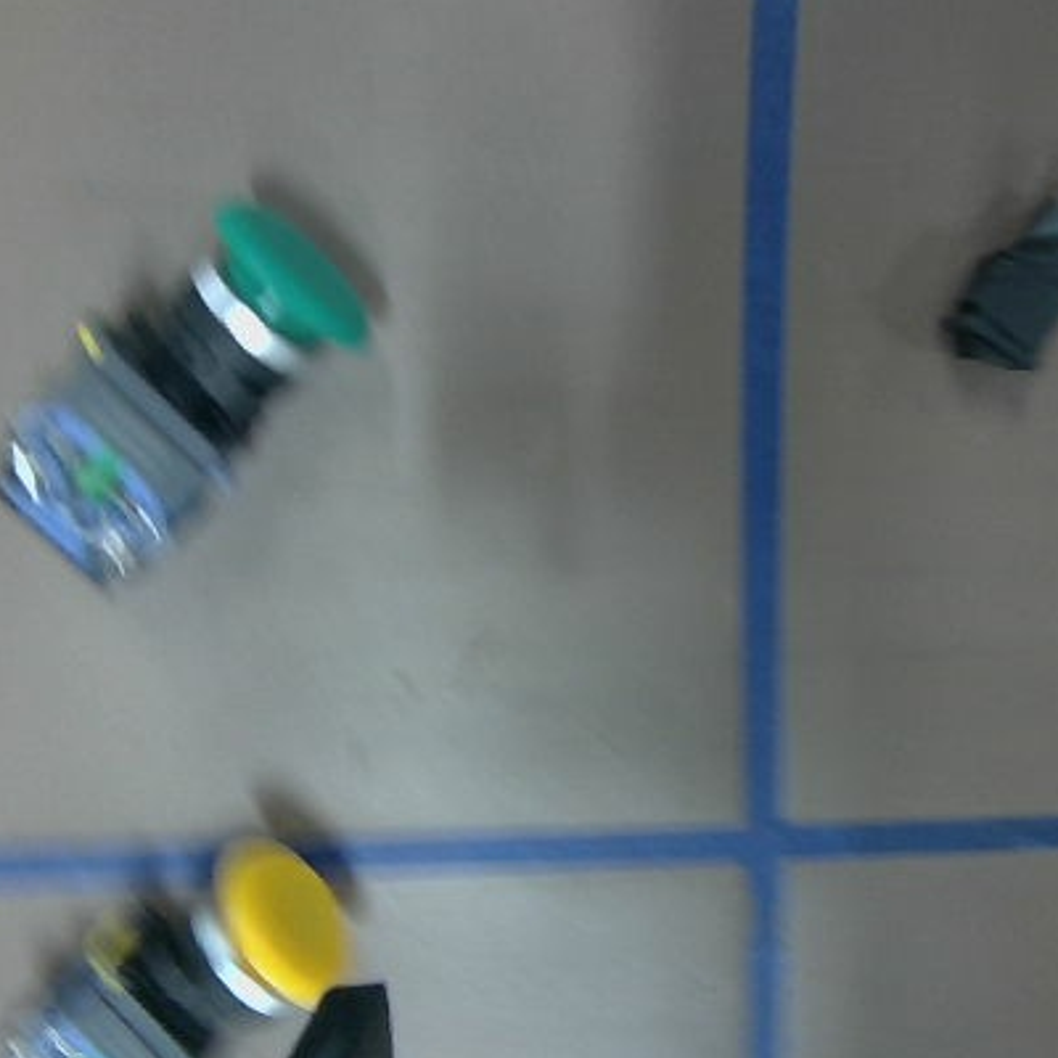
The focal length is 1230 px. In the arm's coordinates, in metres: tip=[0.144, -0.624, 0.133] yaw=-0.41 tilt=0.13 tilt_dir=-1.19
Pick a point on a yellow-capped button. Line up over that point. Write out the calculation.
Yellow-capped button: at (279, 911)
Where the gripper would land: (658, 677)
Offset right in the picture ≈ -0.091 m
Offset up in the picture ≈ -0.044 m
Picture right, in the arm's axes = (cos(yaw), sin(yaw)) = (cos(-0.41), sin(-0.41)) = (0.917, -0.399)
Picture up, in the arm's axes = (-sin(yaw), cos(yaw)) = (0.399, 0.917)
Move = offset right · picture right + offset up · picture up = -0.091 · (0.917, -0.399) + (-0.044) · (0.399, 0.917) = (-0.101, -0.004) m
Goal = tip + move = (0.144, -0.624) + (-0.101, -0.004) = (0.043, -0.628) m
Distance to move = √((-0.101)² + (-0.004)²) = 0.101 m
Lined up to begin with (within 0.02 m)? 0.101 ≥ 0.02, so no
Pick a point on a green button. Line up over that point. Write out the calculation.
Green button: at (292, 284)
Where the gripper would land: (658, 677)
Offset right in the picture ≈ -0.075 m
Offset up in the picture ≈ 0.096 m
Picture right, in the arm's axes = (cos(yaw), sin(yaw)) = (cos(-0.41), sin(-0.41)) = (0.917, -0.399)
Picture up, in the arm's axes = (-sin(yaw), cos(yaw)) = (0.399, 0.917)
Move = offset right · picture right + offset up · picture up = -0.075 · (0.917, -0.399) + 0.096 · (0.399, 0.917) = (-0.030, 0.118) m
Goal = tip + move = (0.144, -0.624) + (-0.030, 0.118) = (0.114, -0.506) m
Distance to move = √((-0.030)² + 0.118²) = 0.122 m
Lined up to begin with (within 0.02 m)? 0.122 ≥ 0.02, so no
